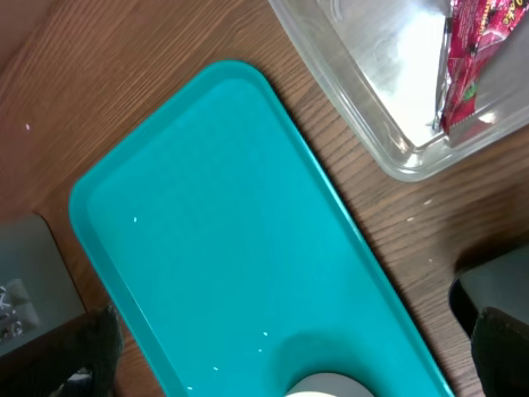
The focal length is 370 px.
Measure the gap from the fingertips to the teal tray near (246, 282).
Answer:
Measured from the fingertips, the teal tray near (246, 282) is 0.300 meters away.
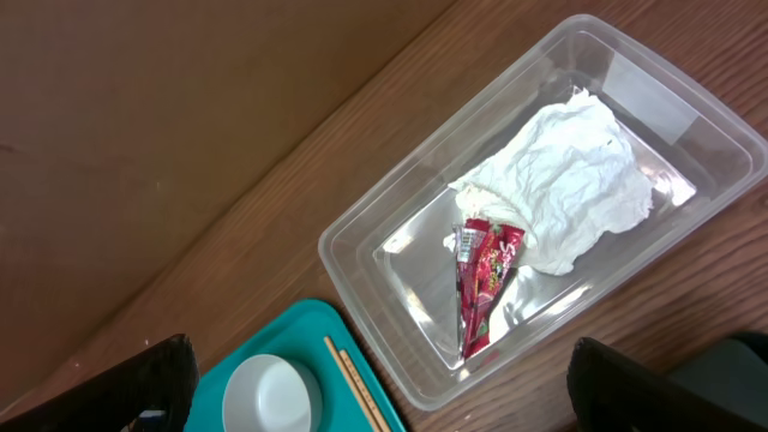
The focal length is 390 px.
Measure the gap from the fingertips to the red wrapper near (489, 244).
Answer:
Measured from the fingertips, the red wrapper near (489, 244) is 0.288 meters away.
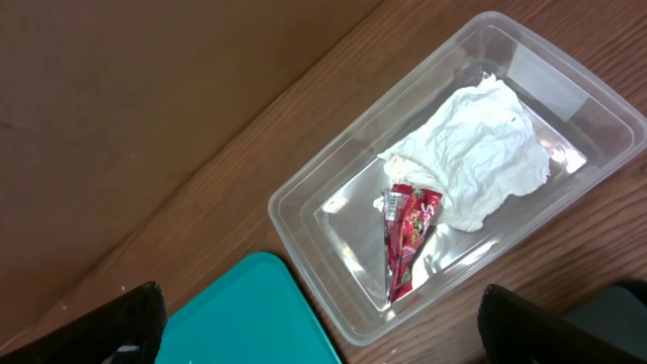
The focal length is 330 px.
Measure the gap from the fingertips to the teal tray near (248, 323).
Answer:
Measured from the fingertips, the teal tray near (248, 323) is 0.429 meters away.
